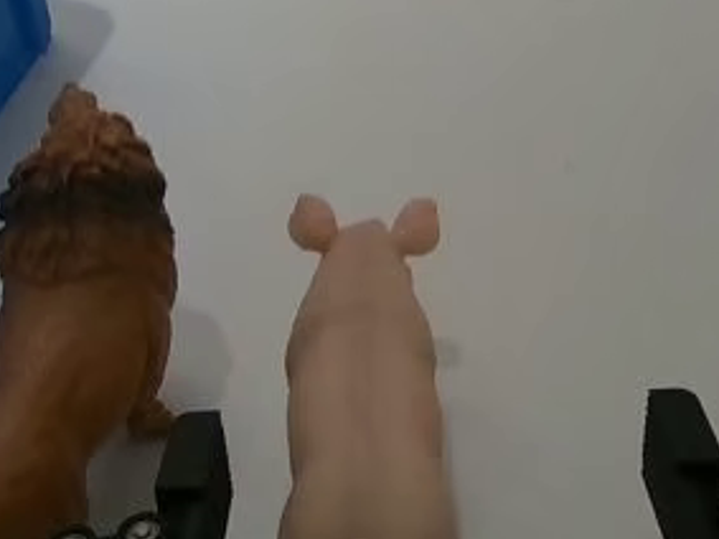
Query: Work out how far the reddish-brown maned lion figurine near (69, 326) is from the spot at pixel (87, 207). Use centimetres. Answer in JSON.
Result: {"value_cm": 2.3}
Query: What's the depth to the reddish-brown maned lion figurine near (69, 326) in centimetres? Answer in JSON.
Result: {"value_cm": 18.2}
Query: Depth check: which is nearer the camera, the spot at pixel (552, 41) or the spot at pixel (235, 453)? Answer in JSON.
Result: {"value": "spot at pixel (235, 453)"}
